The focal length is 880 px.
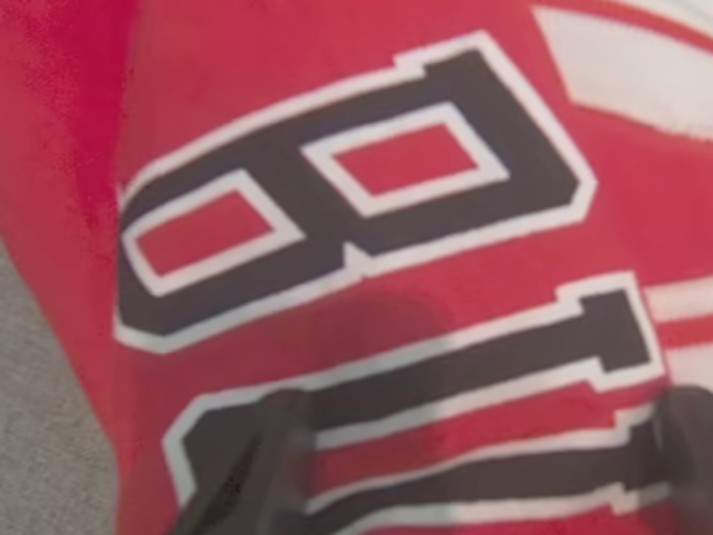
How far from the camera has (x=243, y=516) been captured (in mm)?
86

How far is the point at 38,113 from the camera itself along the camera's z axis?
0.140 meters

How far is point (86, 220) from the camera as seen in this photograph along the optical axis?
0.137 meters

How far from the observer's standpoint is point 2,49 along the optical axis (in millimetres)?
142

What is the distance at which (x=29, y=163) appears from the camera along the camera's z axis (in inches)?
5.50
